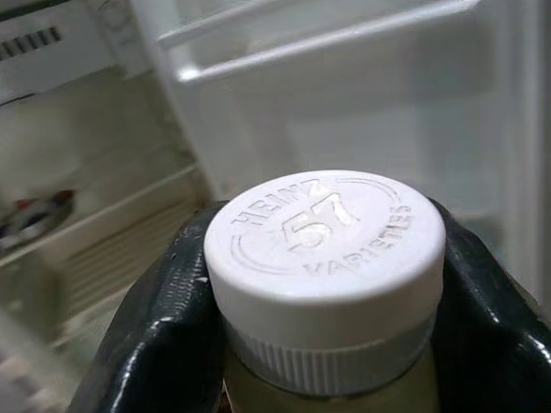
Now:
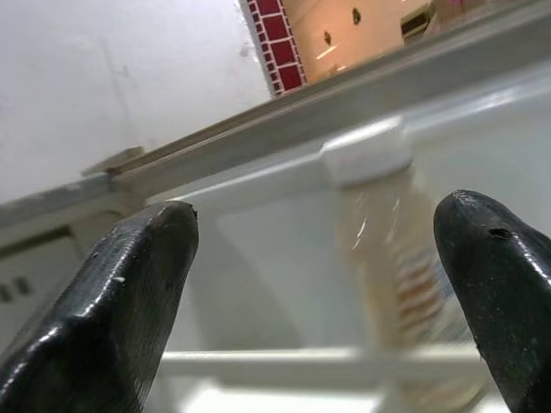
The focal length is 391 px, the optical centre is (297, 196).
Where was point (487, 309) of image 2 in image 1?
on the gripper
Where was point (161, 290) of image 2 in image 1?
on the gripper
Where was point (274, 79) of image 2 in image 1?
out of view
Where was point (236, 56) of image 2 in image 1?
out of view
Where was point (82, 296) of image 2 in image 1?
on the gripper
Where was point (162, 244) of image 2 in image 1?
on the gripper
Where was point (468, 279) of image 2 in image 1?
on the gripper
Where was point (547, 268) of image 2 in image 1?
on the gripper
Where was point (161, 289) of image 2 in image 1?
on the gripper
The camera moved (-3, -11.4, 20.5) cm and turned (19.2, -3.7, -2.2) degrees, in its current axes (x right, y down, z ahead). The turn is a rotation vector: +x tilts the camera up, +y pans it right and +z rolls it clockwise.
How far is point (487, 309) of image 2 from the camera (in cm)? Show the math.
In image 1: it moves with the camera, so can't triangulate
Estimated depth ≈ 7.8 cm
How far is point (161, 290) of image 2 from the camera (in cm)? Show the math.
In image 1: it moves with the camera, so can't triangulate
Estimated depth ≈ 7.7 cm
